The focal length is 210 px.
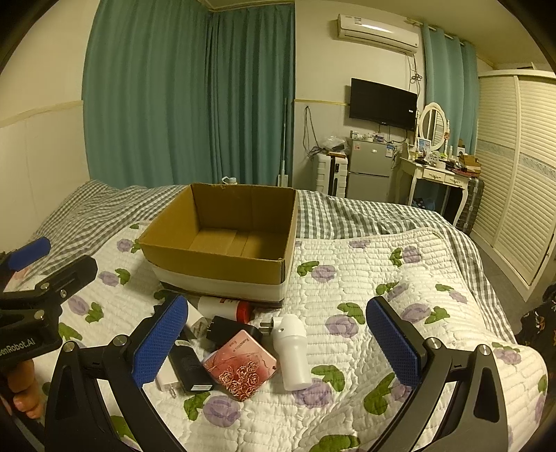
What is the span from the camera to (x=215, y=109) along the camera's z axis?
2005 millimetres

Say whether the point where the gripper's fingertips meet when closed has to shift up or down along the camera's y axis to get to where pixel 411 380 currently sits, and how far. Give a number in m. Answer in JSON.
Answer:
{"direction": "down", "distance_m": 0.017}

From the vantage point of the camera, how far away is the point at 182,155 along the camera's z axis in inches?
66.47

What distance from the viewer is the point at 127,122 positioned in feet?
3.19

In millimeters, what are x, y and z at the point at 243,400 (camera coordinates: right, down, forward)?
(-40, 194, 191)

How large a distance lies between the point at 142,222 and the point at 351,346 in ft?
1.70

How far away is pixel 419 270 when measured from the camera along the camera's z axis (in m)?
0.34

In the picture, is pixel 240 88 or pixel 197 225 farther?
pixel 240 88

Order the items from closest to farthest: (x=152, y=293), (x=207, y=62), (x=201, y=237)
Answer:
(x=152, y=293) → (x=201, y=237) → (x=207, y=62)

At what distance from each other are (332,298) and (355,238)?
0.553 feet

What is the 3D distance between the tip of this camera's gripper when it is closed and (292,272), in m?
0.26

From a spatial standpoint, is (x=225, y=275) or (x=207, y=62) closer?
(x=225, y=275)

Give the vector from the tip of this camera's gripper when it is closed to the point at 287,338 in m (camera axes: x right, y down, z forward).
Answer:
(0.011, 0.089, 0.106)

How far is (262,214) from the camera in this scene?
43.2 cm

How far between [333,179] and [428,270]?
1.56 m

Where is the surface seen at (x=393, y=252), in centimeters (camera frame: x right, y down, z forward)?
(24.1, 3.9, 40.1)

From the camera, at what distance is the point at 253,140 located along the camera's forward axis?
7.158ft

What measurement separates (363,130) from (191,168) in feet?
5.77

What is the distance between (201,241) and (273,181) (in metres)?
2.04

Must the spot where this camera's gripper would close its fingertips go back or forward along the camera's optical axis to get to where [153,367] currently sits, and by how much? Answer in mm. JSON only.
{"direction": "back", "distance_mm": 66}

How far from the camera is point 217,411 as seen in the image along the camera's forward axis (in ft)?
0.57

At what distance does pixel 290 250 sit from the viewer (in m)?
0.29

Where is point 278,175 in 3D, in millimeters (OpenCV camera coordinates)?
(6, -650, 2333)

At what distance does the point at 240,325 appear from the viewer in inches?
10.37

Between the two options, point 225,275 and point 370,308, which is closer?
point 370,308

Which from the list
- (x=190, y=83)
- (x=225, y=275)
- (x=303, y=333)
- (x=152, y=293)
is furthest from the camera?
(x=190, y=83)

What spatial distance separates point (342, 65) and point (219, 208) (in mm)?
2180
